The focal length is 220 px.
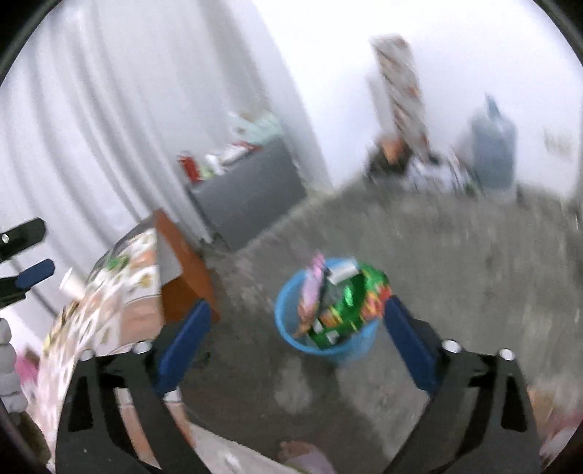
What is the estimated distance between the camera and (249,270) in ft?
3.313

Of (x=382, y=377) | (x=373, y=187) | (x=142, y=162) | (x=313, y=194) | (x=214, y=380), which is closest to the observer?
(x=382, y=377)

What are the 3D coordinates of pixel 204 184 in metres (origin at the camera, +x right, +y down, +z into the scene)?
(-0.447, -0.267, 0.975)

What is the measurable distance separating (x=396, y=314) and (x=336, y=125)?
1.297 meters

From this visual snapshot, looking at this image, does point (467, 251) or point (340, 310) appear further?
point (467, 251)

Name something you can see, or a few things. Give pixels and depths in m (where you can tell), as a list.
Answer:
- round blue bin (288,328)
- leaf-patterned cloth (109,284): 0.376 m

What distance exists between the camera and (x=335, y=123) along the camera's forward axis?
3.792 feet

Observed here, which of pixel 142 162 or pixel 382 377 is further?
pixel 142 162

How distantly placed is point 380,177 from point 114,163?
55.47 inches

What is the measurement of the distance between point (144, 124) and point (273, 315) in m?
1.137

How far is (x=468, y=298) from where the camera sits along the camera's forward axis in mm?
526

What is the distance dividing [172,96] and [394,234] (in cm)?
135.6

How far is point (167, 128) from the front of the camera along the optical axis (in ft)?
3.216

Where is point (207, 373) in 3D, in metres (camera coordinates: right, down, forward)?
(-0.317, 0.467, 0.637)

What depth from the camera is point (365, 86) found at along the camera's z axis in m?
1.170

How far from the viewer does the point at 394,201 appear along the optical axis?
102.1cm

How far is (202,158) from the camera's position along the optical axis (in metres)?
1.180

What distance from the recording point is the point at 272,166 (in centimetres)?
113.5
